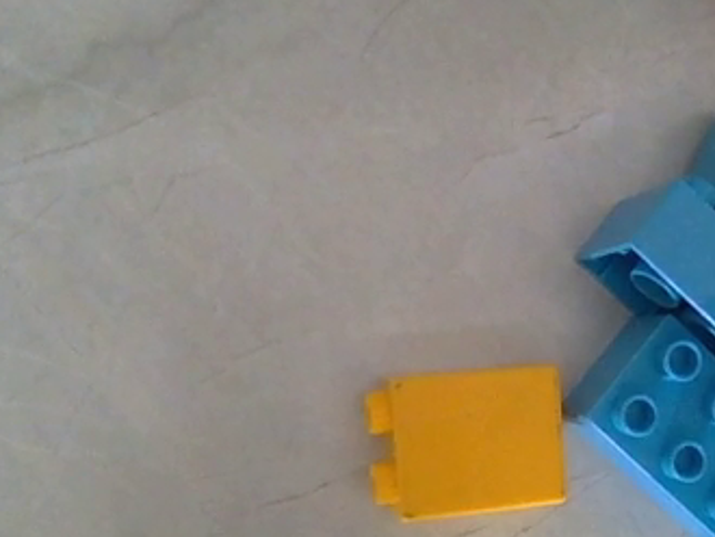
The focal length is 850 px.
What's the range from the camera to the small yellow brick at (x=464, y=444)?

Roughly 183 millimetres from the viewpoint.

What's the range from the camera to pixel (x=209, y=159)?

Roughly 197 millimetres from the viewpoint.

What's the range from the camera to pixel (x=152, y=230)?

Roughly 194 millimetres from the viewpoint.

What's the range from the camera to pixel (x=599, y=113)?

Roughly 210 millimetres from the viewpoint.

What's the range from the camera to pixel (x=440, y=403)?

Roughly 183 millimetres from the viewpoint.

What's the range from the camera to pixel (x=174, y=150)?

Roughly 196 millimetres from the viewpoint.

